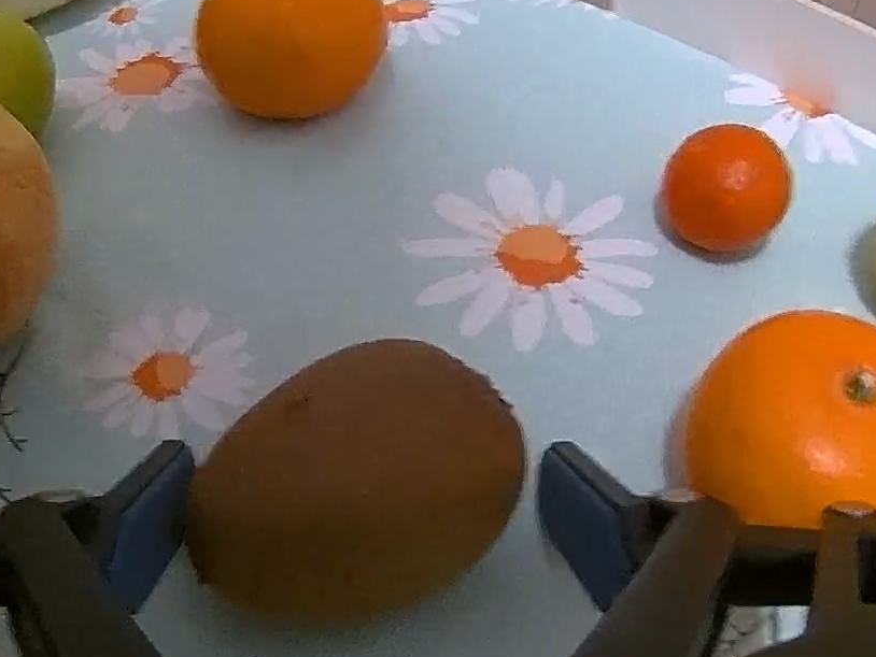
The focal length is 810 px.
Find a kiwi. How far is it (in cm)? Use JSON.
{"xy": [372, 476], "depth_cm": 13.1}
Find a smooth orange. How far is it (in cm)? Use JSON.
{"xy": [288, 25], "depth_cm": 22.4}
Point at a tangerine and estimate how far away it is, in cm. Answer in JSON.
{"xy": [725, 180], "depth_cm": 19.4}
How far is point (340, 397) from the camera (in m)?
0.140
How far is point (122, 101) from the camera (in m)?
0.268
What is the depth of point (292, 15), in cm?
22.4
